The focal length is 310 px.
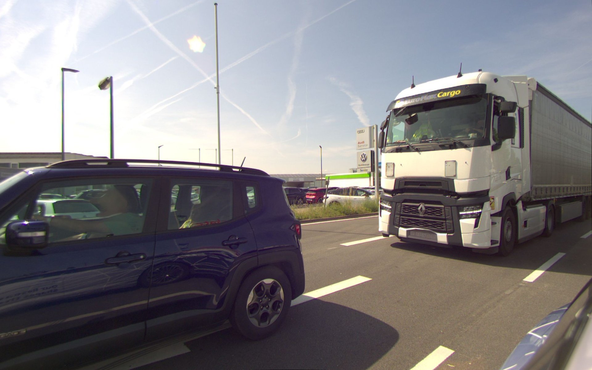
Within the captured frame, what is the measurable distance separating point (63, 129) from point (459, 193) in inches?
744

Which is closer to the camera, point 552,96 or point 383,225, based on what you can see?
point 383,225

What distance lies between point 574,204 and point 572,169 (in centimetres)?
142

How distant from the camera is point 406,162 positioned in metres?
6.82

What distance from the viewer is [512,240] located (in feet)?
21.3

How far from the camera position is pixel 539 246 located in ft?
23.6

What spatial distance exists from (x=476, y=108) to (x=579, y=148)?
23.0ft

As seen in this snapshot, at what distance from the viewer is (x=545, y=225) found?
8146 mm

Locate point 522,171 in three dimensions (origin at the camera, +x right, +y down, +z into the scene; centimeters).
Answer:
(520, -22, 691)

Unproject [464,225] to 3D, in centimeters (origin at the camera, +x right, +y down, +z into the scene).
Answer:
(332, 82, 589)

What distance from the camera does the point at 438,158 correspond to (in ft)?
20.6

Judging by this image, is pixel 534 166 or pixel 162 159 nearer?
pixel 162 159

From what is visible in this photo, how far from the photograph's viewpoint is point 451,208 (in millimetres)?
6079

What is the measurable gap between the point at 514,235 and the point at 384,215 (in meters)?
2.72

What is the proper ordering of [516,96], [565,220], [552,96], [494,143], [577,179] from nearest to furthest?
[494,143], [516,96], [552,96], [565,220], [577,179]

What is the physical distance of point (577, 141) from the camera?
10462 millimetres

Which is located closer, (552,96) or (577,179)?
(552,96)

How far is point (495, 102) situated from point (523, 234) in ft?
9.94

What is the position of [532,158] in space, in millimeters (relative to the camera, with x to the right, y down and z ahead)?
(5727, -539, 7301)

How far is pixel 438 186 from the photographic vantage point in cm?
622

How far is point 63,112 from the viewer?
1641cm

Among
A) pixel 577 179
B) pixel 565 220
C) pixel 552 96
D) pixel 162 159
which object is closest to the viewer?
pixel 162 159

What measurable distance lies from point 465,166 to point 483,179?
1.26 feet
